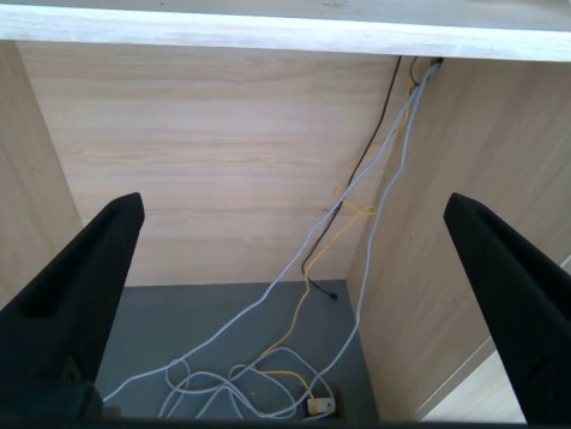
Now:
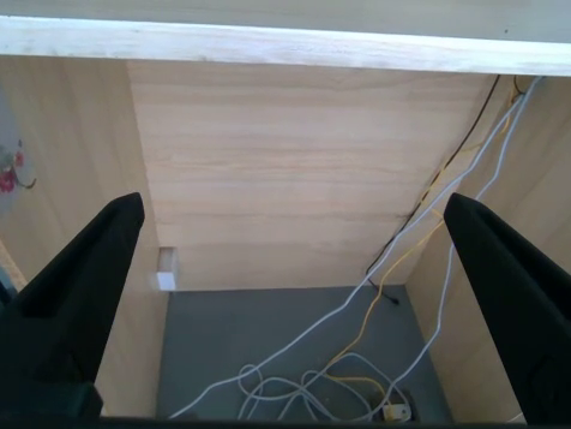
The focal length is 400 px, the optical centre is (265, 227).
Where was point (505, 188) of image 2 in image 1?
[410, 180]
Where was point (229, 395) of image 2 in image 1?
[154, 389]
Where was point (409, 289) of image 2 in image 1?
[348, 284]
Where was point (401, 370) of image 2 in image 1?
[331, 365]
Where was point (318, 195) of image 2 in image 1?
[238, 188]
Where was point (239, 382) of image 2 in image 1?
[166, 376]
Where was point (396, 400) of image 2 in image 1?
[322, 394]
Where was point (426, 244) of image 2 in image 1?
[356, 238]
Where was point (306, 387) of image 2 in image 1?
[232, 381]
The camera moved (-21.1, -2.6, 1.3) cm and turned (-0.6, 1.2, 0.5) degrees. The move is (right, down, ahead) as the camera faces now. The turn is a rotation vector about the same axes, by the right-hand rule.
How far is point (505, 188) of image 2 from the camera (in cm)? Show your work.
In image 1: (410, 180)
Lens distortion: small
Without the rotation = (410, 180) rotated by (0.6, -1.2, -0.5) degrees = (400, 175)
Shift in x = 400 - 505 = -105 px
Pixels from centre = 400 - 265 = 135 px
Depth = (focal length · move right - pixels from centre · move ahead) / shift = (400 · (-21.1) - 135 · 1.3) / (-105) = (-8440 - 175.5) / (-105) = -8615.5 / (-105) = 82.1 cm
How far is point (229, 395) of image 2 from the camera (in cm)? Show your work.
In image 1: (154, 389)
Lens distortion: small
Without the rotation = (154, 389) rotated by (0.6, -1.2, -0.5) degrees = (147, 386)
Shift in x = 147 - 229 = -82 px
Pixels from centre = 147 - 265 = -118 px
Depth = (focal length · move right - pixels from centre · move ahead) / shift = (400 · (-21.1) - (-118) · 1.3) / (-82) = (-8440 - (-153.4)) / (-82) = -8286.6 / (-82) = 101.1 cm
